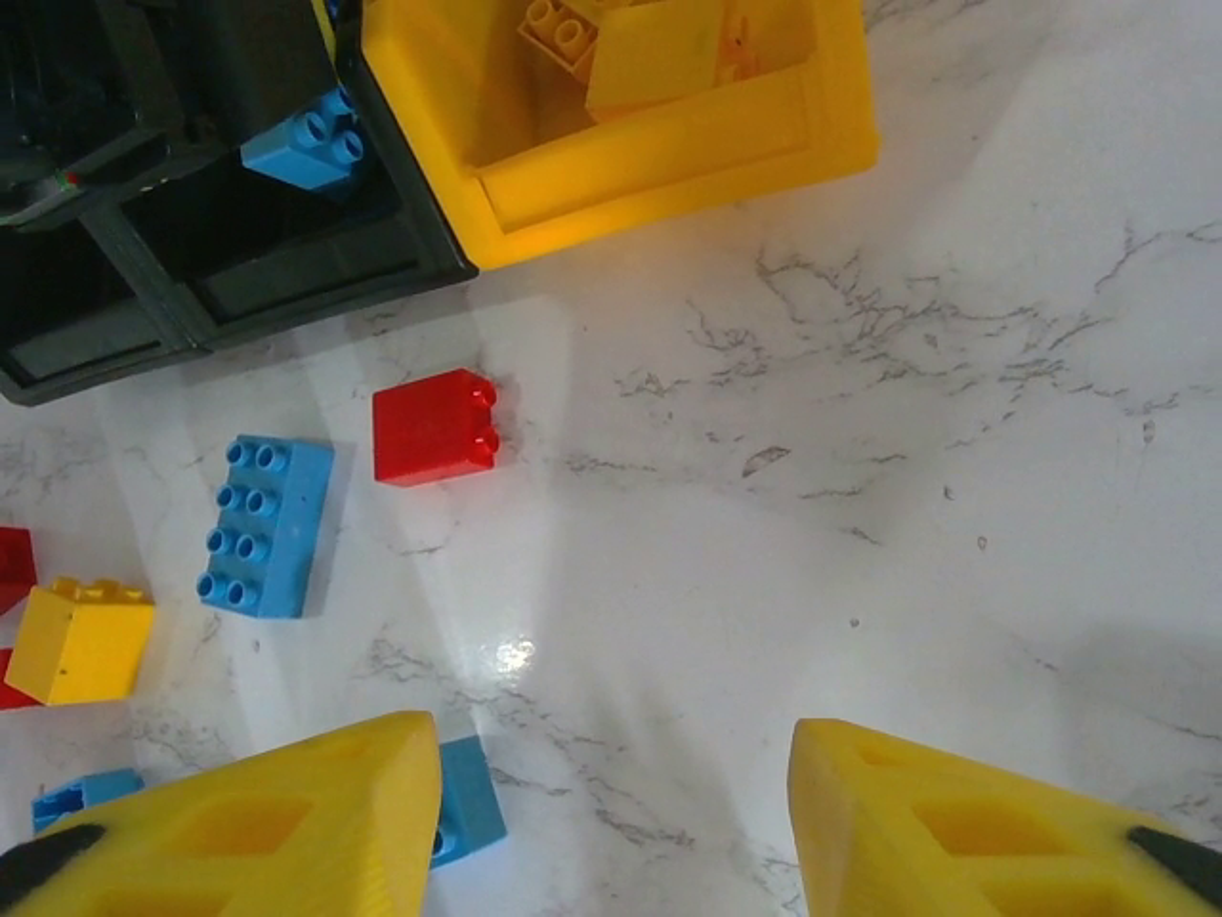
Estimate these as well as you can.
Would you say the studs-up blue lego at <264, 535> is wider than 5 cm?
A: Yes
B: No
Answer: B
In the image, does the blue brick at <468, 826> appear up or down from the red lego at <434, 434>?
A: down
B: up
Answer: A
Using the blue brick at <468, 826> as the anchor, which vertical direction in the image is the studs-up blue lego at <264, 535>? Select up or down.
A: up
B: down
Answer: A
